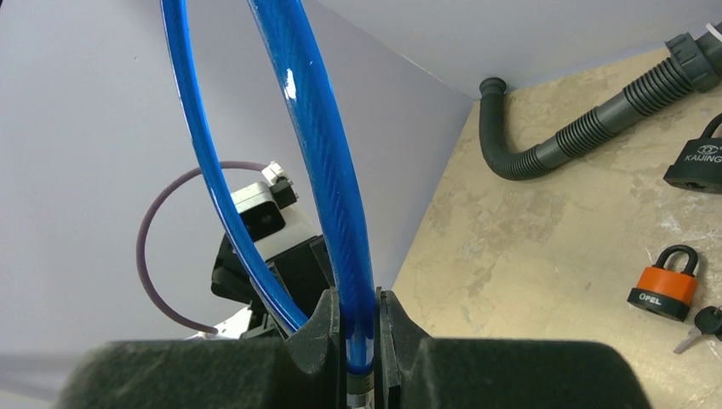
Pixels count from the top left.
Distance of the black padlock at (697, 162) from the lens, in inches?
14.2 in
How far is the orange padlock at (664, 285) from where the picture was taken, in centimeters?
34.7 cm
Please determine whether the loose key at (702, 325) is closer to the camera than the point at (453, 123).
Yes
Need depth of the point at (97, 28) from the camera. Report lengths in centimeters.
70.6 cm
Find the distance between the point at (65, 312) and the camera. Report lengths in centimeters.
73.2 cm
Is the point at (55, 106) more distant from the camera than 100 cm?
No
